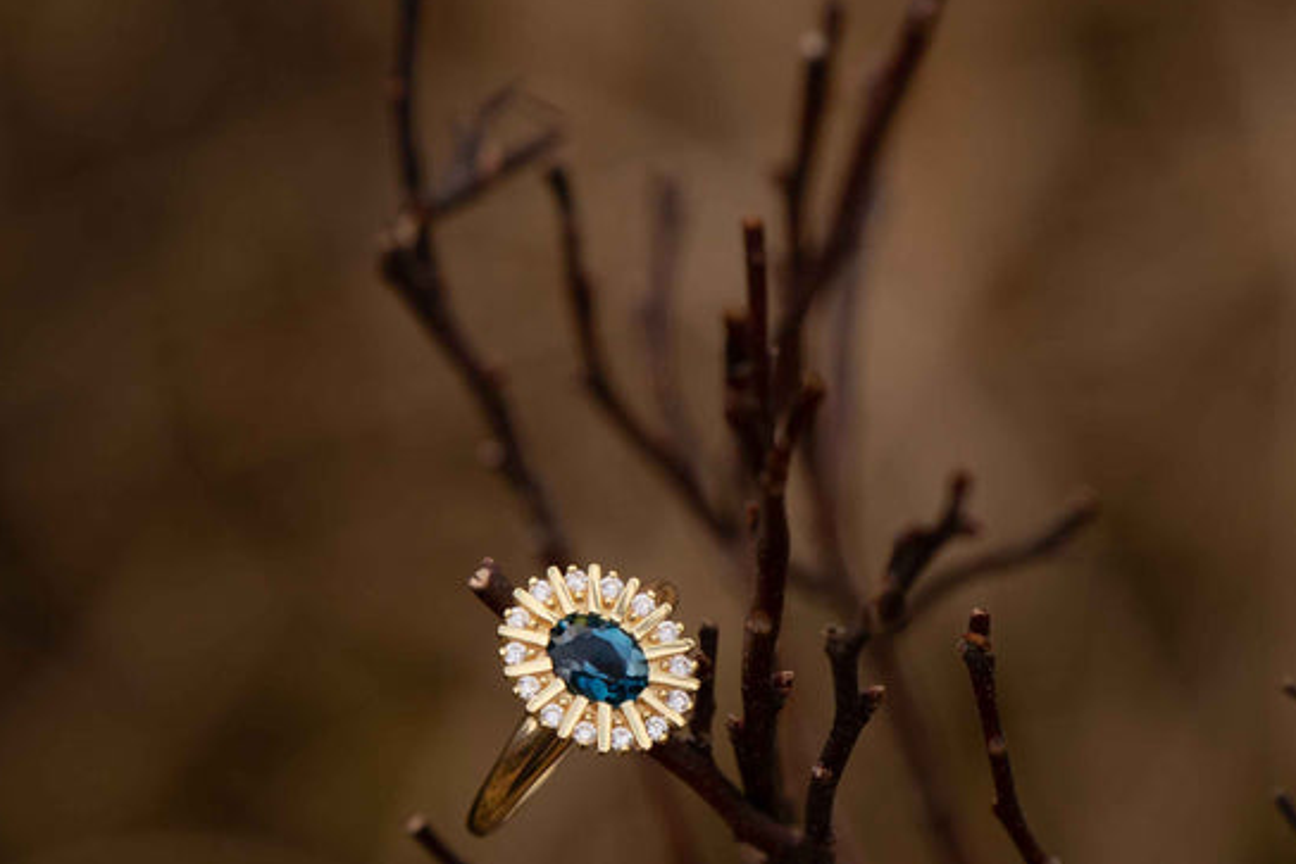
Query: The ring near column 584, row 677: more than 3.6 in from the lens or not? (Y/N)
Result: Y
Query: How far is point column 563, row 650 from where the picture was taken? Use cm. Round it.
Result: 17 cm
